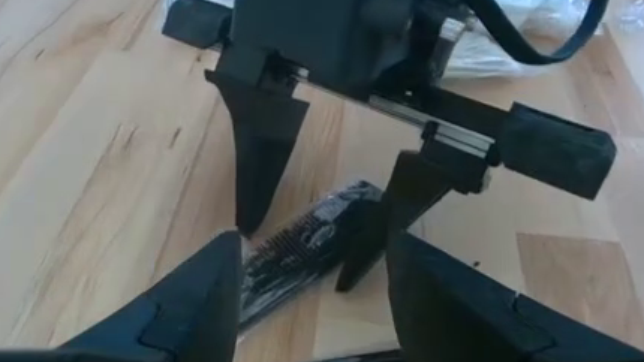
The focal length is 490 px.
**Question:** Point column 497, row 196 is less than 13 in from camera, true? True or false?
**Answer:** True.

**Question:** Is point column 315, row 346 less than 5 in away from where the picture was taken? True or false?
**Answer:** False.

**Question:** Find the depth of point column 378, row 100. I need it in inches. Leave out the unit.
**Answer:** 7.1

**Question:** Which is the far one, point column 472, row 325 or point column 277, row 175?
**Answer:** point column 277, row 175

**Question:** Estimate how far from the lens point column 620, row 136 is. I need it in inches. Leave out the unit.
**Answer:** 11.1

